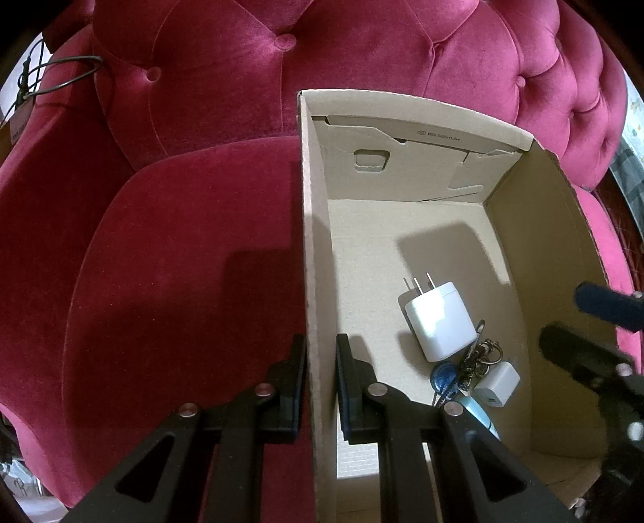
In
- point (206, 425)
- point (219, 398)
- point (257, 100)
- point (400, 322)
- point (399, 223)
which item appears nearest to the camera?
point (206, 425)

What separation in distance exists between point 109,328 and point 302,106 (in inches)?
10.33

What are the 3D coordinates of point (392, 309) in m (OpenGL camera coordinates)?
(0.062, -0.026, -0.193)

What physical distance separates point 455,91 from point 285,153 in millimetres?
251

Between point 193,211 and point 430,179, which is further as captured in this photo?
point 193,211

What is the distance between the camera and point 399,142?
0.170m

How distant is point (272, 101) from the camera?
0.259m

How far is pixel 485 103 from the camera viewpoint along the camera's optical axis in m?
0.227

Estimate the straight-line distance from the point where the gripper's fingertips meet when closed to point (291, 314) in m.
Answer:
0.066

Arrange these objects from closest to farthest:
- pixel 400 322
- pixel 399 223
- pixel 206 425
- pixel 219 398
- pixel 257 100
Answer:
1. pixel 206 425
2. pixel 219 398
3. pixel 400 322
4. pixel 399 223
5. pixel 257 100

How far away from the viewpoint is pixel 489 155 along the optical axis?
0.548ft

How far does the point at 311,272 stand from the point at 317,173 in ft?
0.232

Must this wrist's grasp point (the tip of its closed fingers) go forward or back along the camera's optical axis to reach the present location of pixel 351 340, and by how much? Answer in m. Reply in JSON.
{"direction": "forward", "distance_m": 0.053}

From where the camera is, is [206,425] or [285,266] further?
[285,266]

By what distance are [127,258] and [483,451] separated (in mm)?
319

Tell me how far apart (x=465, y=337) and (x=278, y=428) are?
15.3 cm

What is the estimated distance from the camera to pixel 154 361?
0.568ft

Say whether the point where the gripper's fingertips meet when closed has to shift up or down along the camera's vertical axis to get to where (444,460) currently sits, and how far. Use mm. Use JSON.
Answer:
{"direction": "down", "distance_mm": 19}

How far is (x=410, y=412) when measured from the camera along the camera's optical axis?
0.065m

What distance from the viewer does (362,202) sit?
0.234 metres

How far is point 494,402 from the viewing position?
142 millimetres

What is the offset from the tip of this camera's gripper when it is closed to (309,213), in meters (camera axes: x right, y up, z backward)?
(-0.002, 0.059, 0.037)

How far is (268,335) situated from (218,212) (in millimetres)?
142

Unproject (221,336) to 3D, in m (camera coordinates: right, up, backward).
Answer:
(-0.076, -0.048, -0.185)

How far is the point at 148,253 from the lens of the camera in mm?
221

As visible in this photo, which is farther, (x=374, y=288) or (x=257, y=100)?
(x=257, y=100)

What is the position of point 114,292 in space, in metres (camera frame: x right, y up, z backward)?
(-0.215, -0.017, -0.201)
